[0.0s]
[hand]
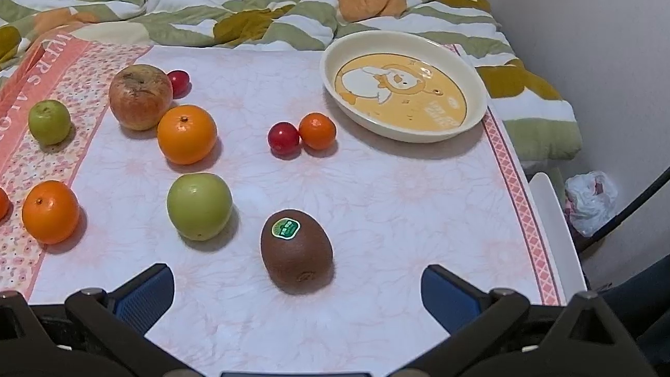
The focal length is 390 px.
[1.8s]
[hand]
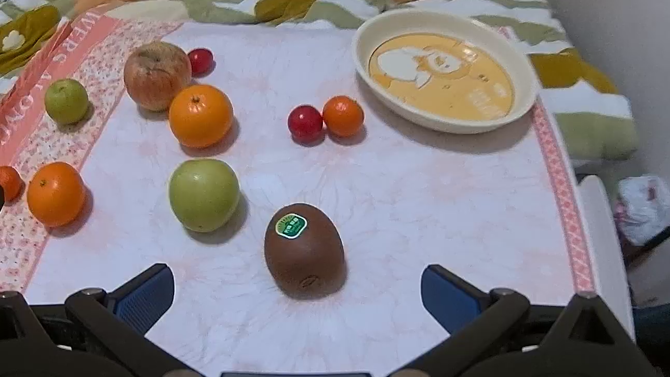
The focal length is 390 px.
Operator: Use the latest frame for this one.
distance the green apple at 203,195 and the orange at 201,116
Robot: 8.5 centimetres
